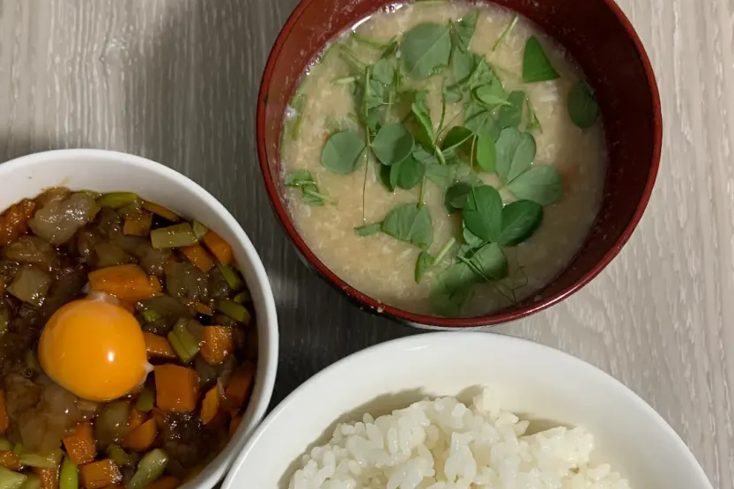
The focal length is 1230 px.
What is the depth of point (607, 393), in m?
0.34
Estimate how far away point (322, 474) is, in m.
0.35
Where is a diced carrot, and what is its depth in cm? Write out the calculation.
Position in the image: (122, 282)
Endpoints: (88, 276), (154, 289)
Apparent size = √((154 - 88)² + (289 - 276)²) = 67 px
Physical size ≈ 2.0 cm
Depth = focal length · physical size / apparent size = 1230 · 2.0 / 67 = 36.7 cm
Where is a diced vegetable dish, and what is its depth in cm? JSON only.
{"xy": [92, 349], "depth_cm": 34.5}
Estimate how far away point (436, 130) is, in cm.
38.1
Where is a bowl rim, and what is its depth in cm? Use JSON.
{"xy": [391, 307], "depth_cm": 34.6}
